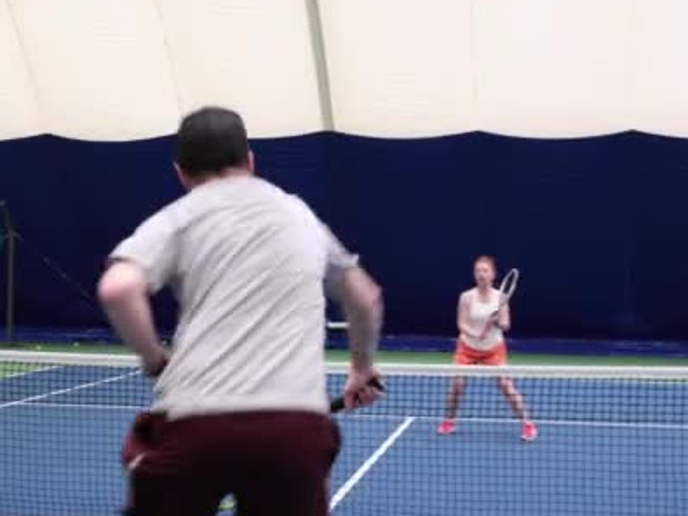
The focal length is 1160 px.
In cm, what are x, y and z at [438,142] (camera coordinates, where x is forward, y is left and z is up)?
(1353, -109, 135)

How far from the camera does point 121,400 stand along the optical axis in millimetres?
9303

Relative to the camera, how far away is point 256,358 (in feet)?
6.61

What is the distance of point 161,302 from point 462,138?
464 centimetres

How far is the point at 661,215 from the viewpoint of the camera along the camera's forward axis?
13.4 m

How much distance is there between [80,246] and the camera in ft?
49.4

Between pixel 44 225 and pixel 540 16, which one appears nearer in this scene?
pixel 540 16

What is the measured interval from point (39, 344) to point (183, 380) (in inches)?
518

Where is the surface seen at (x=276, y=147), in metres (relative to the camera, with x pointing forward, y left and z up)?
(13.84, 0.81, 1.33)

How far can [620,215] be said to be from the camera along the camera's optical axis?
13516 millimetres

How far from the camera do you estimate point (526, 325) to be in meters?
14.5

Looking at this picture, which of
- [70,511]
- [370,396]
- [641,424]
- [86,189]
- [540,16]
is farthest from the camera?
[86,189]

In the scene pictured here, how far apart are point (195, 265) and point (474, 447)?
5.42 meters

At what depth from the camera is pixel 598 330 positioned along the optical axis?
14.3 meters

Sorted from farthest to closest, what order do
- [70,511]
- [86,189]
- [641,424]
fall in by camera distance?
[86,189]
[641,424]
[70,511]

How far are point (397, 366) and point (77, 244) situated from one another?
35.5ft

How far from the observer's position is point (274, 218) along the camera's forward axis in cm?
209

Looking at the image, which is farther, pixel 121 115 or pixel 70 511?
pixel 121 115

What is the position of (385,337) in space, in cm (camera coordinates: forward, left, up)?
(1493, -53, -102)

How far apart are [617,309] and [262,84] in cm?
502

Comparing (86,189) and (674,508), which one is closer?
(674,508)

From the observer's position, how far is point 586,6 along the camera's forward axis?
12242mm

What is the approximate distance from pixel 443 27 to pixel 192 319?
10828 mm
